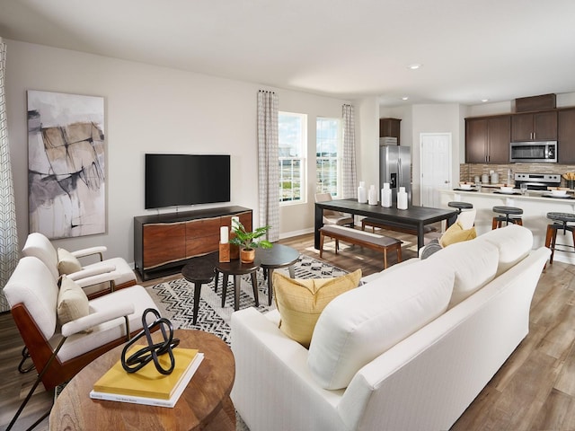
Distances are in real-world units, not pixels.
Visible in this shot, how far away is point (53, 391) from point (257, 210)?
12.7ft

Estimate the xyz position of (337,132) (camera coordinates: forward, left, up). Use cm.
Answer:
(691, -104, 173)

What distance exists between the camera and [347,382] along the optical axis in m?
1.24

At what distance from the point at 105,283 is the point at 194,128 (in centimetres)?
274

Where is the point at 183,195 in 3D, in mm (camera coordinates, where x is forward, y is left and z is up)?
(4734, 1483, 289)

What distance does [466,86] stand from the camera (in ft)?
19.1

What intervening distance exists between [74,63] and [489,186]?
25.6ft

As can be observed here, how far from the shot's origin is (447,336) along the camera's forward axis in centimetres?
138

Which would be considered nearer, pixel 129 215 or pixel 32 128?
pixel 32 128

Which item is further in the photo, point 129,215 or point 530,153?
point 530,153

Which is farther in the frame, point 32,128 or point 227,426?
point 32,128

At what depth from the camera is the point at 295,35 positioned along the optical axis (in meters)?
3.38

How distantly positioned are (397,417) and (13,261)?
360 cm

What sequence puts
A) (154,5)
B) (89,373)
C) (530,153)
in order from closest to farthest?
(89,373) → (154,5) → (530,153)

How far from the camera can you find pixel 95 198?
406cm

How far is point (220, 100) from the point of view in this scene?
5074mm

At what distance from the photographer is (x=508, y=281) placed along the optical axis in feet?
6.31

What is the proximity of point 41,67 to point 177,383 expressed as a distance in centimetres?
407

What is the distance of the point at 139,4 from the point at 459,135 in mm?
7166

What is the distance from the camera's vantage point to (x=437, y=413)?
1.55m

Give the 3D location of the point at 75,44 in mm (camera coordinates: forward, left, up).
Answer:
(3633, 2330, 1877)

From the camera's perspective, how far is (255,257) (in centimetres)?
331

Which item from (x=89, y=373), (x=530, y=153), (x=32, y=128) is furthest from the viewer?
(x=530, y=153)
